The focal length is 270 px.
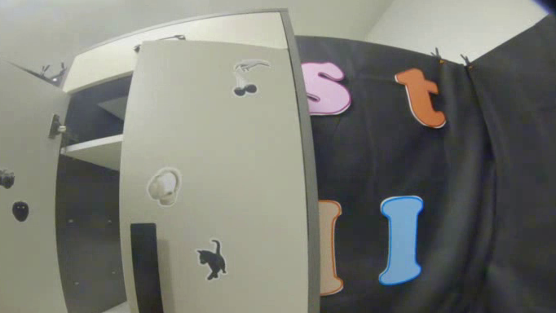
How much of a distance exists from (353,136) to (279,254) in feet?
1.82

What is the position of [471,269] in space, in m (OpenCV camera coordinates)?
(0.745, 0.405, 0.694)

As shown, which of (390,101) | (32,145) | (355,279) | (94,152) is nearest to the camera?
(32,145)

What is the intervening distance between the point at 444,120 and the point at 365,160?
40.8 centimetres

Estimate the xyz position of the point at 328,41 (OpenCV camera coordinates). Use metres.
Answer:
(0.198, -0.510, 0.914)

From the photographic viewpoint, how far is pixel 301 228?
14.30 inches

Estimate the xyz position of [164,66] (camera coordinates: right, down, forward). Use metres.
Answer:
(-0.175, -0.176, 0.377)

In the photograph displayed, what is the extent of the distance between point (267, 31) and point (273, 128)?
10.21 inches

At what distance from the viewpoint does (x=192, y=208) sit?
0.34m

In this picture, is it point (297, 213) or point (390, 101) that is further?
point (390, 101)

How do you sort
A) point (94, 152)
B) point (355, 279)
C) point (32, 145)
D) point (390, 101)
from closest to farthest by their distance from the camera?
point (32, 145) → point (94, 152) → point (355, 279) → point (390, 101)

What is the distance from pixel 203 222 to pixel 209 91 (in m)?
0.23

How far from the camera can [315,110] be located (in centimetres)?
80.8

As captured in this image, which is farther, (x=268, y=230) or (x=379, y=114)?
(x=379, y=114)

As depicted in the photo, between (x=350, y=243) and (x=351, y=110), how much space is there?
47.0 centimetres

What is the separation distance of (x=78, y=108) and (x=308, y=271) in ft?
2.04

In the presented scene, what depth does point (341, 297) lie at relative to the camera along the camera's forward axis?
0.67m

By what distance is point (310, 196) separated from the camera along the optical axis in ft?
1.24

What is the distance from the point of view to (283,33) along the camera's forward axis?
48.2cm

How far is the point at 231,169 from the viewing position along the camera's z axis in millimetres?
372

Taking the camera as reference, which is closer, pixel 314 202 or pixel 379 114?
pixel 314 202

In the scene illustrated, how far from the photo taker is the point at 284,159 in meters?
0.39

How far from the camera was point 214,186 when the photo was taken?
35.9cm
